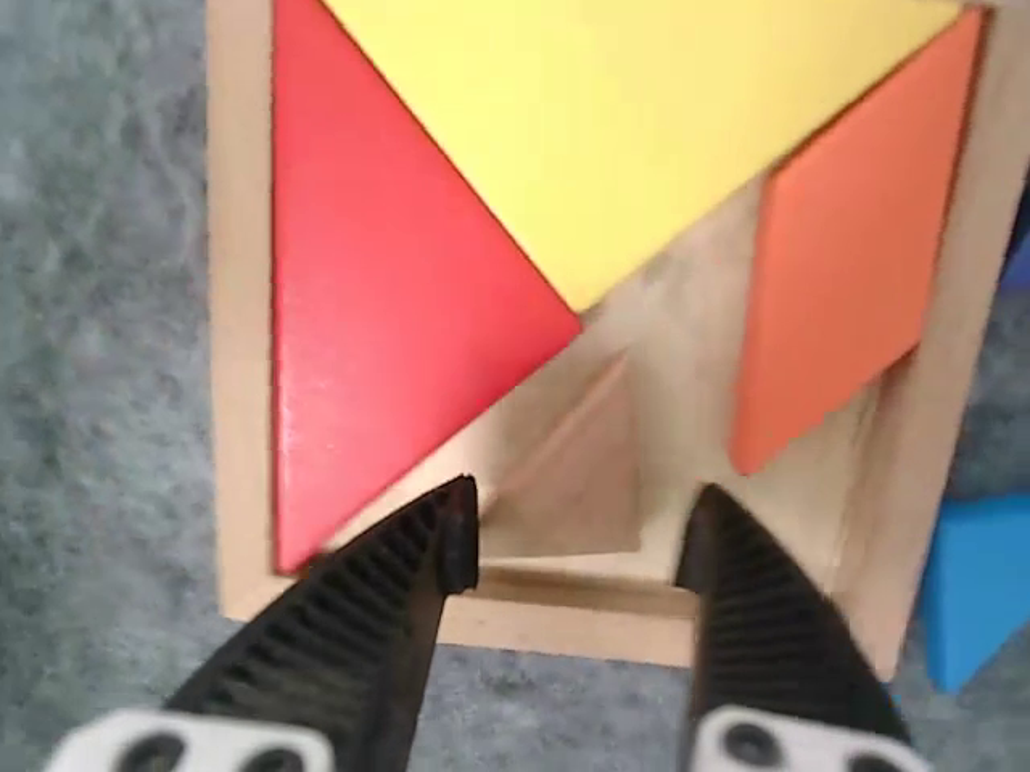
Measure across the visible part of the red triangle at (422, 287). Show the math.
Actual size ≈ 4.6 cm
Edge pixels: (274, 287), (551, 287)
Apparent size = 551 - 274 = 277 px
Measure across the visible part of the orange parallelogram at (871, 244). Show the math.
Actual size ≈ 2.7 cm
Edge pixels: (760, 221), (936, 258)
Apparent size = sqrt((936 - 760)^2 + (258 - 221)^2) = 180 px
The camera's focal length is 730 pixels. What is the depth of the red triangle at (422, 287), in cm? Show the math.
Depth = focal length * actual size / apparent size = 730 * 4.6 / 277 = 12.1 cm
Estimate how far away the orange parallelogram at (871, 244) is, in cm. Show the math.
Depth = focal length * actual size / apparent size = 730 * 2.7 / 180 = 11.0 cm
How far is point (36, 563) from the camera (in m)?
0.14
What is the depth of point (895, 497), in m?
0.12
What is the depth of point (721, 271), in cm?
12.0
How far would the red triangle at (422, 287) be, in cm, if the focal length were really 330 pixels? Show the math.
Depth = focal length * actual size / apparent size = 330 * 4.6 / 277 = 5.5 cm
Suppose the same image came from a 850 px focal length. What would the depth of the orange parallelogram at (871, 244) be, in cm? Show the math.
Depth = focal length * actual size / apparent size = 850 * 2.7 / 180 = 12.8 cm
